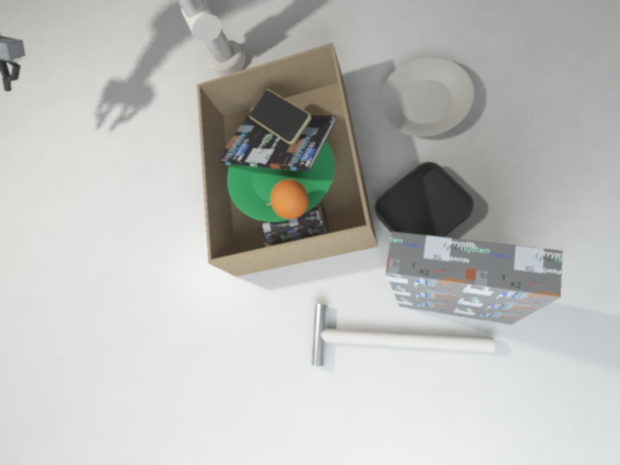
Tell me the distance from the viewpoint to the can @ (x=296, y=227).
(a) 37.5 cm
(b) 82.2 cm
b
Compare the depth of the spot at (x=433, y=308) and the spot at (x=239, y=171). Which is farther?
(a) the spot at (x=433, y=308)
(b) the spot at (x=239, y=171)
b
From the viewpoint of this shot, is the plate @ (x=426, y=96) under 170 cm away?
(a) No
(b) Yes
b
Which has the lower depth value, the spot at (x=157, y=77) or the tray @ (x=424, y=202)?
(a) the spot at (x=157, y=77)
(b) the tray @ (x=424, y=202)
b
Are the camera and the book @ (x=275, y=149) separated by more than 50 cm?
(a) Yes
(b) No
a
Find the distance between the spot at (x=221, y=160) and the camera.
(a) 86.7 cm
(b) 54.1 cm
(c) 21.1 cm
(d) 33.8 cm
a
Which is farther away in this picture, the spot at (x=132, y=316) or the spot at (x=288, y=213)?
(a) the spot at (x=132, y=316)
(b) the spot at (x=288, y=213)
a
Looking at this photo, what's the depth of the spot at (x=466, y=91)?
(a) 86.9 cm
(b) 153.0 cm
a
